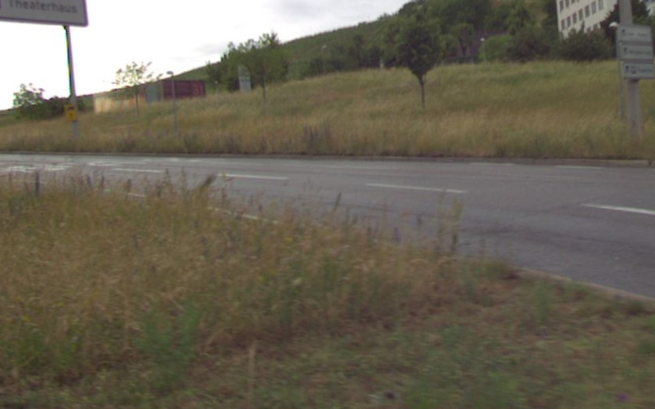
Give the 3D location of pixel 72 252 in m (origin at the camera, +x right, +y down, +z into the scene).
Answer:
(-2.61, 0.46, 8.82)

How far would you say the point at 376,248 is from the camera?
7.87m

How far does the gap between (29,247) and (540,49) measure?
56.6 meters

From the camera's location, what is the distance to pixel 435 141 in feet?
87.3

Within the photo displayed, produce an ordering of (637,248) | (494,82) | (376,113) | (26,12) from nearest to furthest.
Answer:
(637,248) → (26,12) → (376,113) → (494,82)

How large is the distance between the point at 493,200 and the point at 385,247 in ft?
18.3

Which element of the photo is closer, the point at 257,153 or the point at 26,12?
the point at 26,12

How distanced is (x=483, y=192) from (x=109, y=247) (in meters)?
7.59

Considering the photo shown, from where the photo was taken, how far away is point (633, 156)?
21.0 metres

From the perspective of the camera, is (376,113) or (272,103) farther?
(272,103)

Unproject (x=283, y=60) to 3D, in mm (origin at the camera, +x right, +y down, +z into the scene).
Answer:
(-2547, -8454, 49174)

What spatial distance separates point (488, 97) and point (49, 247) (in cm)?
3991

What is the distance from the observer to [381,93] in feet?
173

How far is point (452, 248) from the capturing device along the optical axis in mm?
7067

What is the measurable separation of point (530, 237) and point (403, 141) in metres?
18.4

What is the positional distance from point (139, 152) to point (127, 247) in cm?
3066

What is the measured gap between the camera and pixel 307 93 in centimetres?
5646

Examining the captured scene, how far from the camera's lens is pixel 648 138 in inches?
865

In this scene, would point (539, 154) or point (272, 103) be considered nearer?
point (539, 154)

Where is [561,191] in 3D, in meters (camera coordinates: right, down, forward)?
(3.92, -0.21, 13.51)

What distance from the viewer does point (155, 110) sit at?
2448 inches

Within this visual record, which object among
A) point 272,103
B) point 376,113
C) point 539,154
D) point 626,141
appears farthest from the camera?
point 272,103

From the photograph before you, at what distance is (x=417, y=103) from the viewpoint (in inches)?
1828
